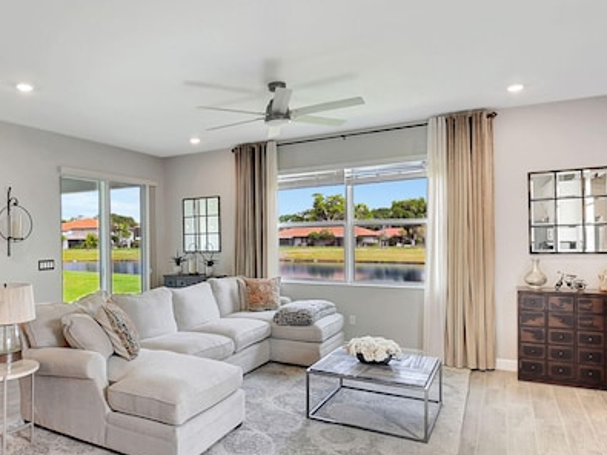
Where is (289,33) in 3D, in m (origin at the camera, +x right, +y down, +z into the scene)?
(-0.11, -1.29, 3.12)

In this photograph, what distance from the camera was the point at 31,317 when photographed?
2856mm

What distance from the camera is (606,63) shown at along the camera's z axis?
4125 millimetres

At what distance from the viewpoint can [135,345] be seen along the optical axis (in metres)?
3.40

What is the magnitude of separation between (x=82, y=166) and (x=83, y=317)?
3268 mm

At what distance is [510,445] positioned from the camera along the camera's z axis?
3414 mm

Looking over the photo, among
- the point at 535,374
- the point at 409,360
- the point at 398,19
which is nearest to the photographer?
the point at 398,19

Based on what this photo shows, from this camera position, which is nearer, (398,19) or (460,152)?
(398,19)

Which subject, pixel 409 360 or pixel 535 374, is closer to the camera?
pixel 409 360

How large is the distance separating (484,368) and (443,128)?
2706 mm

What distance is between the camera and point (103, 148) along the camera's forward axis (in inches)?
244

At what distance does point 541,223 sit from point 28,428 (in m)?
5.26

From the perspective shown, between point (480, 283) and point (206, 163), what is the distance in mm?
4187

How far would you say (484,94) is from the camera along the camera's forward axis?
4.82 meters

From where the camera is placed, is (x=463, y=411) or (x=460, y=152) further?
(x=460, y=152)

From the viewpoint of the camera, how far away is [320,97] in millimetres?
4553

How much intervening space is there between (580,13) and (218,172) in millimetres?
4876

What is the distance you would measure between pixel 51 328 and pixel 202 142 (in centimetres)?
376

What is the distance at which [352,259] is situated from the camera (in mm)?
6328

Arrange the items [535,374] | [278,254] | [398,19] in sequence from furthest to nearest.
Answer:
1. [278,254]
2. [535,374]
3. [398,19]

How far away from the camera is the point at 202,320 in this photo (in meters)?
5.01

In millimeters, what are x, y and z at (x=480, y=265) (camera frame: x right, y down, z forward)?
(1890, 425, 5351)

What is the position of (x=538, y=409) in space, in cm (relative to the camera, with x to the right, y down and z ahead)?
(195, 155, 414)
